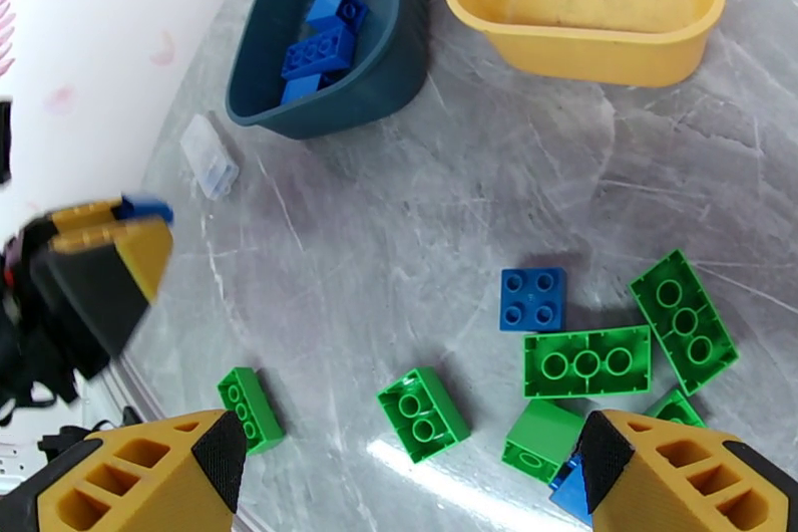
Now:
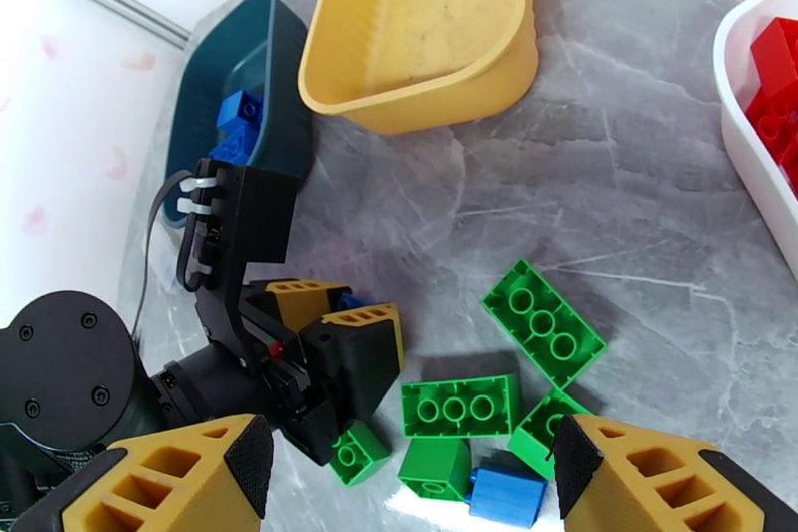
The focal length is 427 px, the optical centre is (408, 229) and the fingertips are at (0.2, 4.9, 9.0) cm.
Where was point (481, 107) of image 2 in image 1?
[649, 77]
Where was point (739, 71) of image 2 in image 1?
out of view
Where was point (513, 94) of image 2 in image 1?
[680, 74]
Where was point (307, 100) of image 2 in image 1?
[455, 7]
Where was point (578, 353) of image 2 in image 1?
[710, 360]
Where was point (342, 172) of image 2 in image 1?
[462, 101]
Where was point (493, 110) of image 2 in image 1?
[654, 83]
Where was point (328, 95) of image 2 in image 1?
[472, 9]
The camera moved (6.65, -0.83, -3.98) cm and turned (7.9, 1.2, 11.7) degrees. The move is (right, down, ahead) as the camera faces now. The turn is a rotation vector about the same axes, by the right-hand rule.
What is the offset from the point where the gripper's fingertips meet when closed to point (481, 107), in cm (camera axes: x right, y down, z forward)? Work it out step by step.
Same point in image 1: (649, 77)
Lens distortion: too large to triangulate
Depth ≈ 24.3 cm
Right of the camera ≈ 4.4 cm
Down from the camera ≈ -7.2 cm
From the fingertips = (right, down, depth) − fingertips = (4.4, -7.2, 24.3) − (0.2, 4.9, 9.0) = (4.2, -12.1, 15.3) cm
If I closed now, would that point be between the fingertips? no
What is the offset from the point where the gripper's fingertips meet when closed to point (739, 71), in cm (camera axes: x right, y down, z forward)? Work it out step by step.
Same point in image 1: out of view, so can't triangulate
Depth ≈ 15.3 cm
Right of the camera ≈ 17.2 cm
Down from the camera ≈ -8.2 cm
From the fingertips = (right, down, depth) − fingertips = (17.2, -8.2, 15.3) − (0.2, 4.9, 9.0) = (17.0, -13.1, 6.3) cm
If I closed now, would that point be between the fingertips? no
